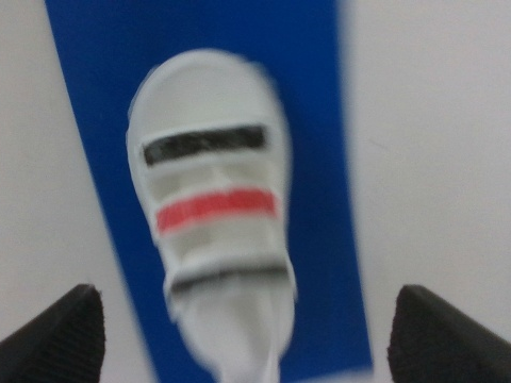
The along-axis distance from the fingertips to the shoe located at (214,228) works out to 5.7 cm.
The left/right displacement of the shoe located at (214,228) relative to the tool tip is 1.0 cm left.
